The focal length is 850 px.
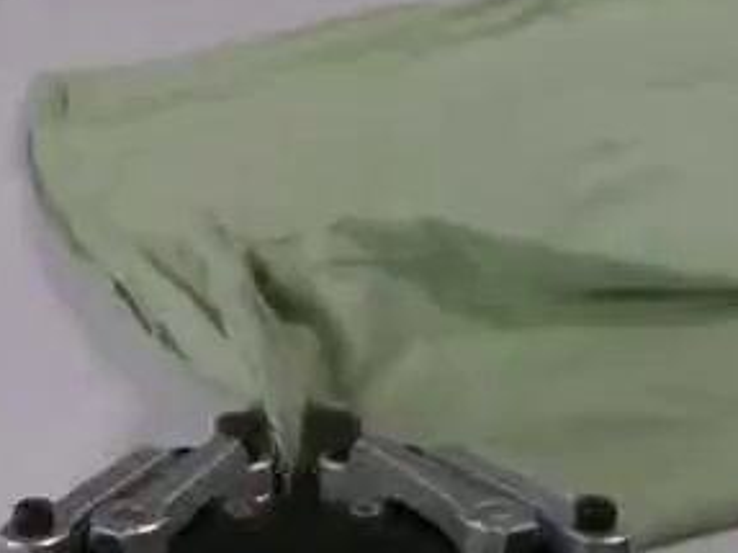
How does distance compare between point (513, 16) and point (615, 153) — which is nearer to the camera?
point (615, 153)

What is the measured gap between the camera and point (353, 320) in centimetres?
27.3

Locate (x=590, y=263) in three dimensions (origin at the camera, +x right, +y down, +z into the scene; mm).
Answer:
(75, -5, 312)

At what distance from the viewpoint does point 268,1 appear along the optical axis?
0.53 meters

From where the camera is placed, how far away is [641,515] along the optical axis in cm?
24.2

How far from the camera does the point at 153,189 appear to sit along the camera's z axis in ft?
1.19

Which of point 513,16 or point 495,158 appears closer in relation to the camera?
point 495,158

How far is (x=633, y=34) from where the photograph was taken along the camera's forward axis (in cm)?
46.1

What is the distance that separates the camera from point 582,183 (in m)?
0.36

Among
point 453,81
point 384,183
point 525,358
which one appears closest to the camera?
point 525,358

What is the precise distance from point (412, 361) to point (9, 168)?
0.23 m

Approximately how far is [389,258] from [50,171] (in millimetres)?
164

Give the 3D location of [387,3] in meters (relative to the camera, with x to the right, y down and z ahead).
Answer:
(0.009, -0.159, 0.492)

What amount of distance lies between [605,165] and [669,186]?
1.02 inches

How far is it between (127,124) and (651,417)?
0.27 m

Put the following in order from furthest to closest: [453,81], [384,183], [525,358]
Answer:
[453,81] > [384,183] > [525,358]

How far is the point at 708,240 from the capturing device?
1.073 ft

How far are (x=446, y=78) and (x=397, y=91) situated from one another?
2.6 cm

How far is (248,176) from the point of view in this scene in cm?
36.8

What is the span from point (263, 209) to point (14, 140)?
15.3 centimetres

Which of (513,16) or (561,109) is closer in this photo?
(561,109)

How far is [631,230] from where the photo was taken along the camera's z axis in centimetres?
33.2

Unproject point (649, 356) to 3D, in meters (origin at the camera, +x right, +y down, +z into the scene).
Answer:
(0.088, 0.025, 0.291)
